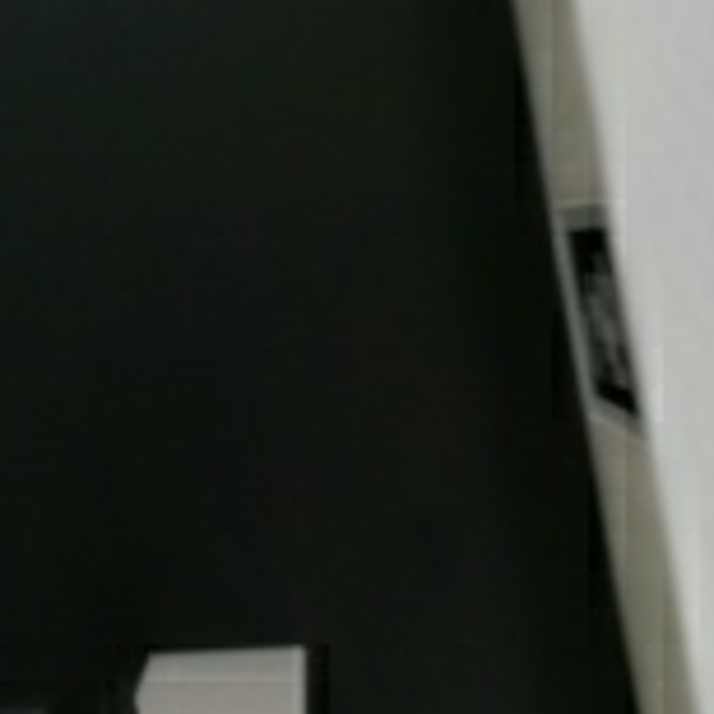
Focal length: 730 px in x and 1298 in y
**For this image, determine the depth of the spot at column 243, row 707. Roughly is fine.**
13 cm from the camera.

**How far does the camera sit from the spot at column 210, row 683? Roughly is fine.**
Close to 14 cm.

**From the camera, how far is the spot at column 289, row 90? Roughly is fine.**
15 cm, roughly.

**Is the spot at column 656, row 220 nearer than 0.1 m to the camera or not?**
No

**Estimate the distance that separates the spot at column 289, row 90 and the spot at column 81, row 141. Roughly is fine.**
About 4 cm, straight-line.

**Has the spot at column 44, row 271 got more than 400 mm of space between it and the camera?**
No

